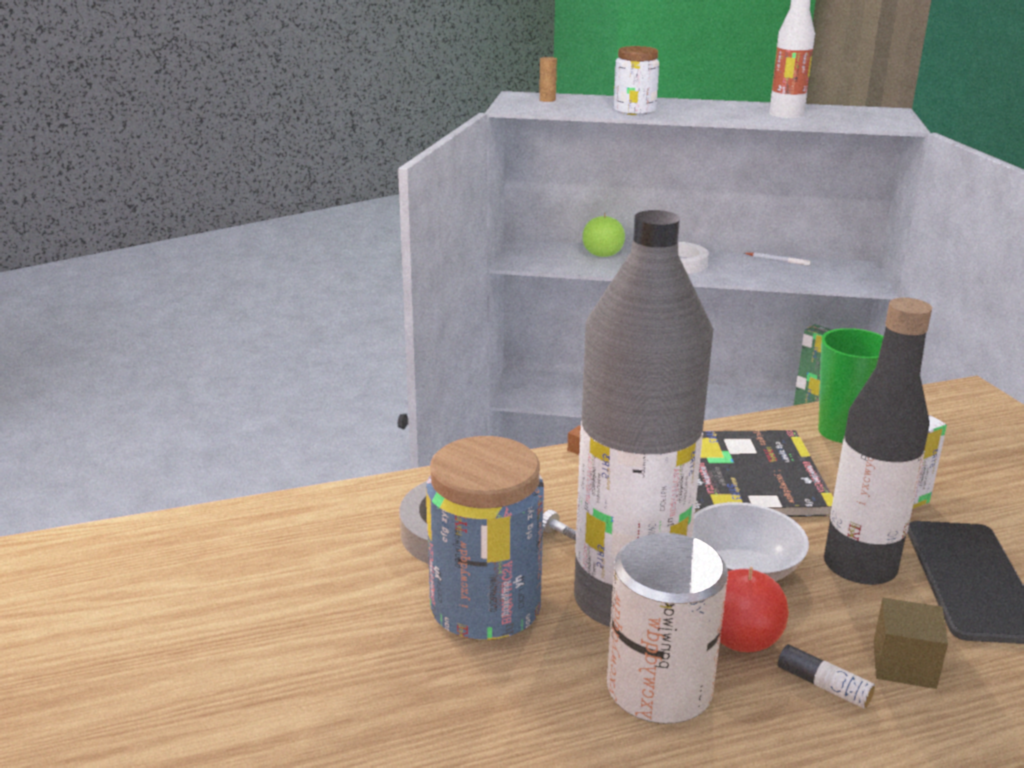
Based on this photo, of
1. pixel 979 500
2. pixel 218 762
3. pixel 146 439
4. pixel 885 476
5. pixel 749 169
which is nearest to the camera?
pixel 218 762

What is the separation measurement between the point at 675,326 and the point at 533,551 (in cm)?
19.7

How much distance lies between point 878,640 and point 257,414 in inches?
85.38

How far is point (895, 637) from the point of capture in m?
0.745

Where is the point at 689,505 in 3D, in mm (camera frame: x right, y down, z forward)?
(129, 88, 777)

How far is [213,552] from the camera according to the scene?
2.925 feet

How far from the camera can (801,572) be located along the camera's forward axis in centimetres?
87.4

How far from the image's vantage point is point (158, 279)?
3555 millimetres

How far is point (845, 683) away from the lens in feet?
2.419

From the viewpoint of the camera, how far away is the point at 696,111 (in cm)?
190.9

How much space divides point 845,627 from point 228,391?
7.469 ft

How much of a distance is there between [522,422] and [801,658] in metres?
1.619

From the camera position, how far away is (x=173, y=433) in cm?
264.7

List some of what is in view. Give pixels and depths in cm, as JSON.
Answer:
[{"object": "block", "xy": [910, 643], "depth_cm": 74.4}, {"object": "bottle", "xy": [882, 454], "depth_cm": 80.7}]

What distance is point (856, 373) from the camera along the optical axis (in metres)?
1.017

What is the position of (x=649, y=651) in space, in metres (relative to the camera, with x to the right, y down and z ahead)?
(0.089, 0.174, 0.694)

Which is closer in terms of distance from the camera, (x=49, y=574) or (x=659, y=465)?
(x=659, y=465)

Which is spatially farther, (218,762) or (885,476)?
(885,476)
